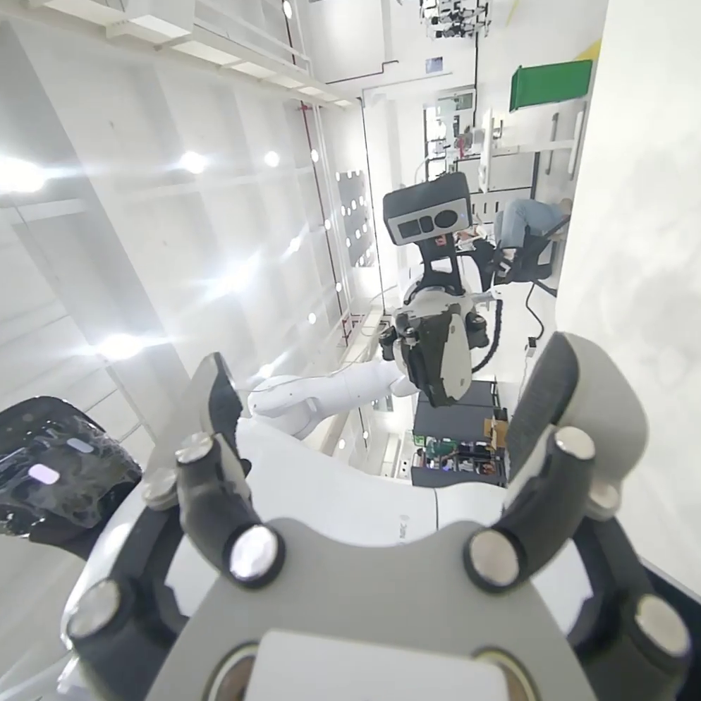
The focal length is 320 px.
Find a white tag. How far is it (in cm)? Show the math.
Location: (307, 680)
Edge pixels: (250, 679), (505, 679)
Size in the image = 505 - 250 = 255 px
Actual size: about 3.6 cm
Depth = focal length * actual size / size in the image = 320 * 3.6 / 255 = 4.5 cm
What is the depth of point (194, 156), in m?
4.158
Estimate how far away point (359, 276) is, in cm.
758.3
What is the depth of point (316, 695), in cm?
4.3
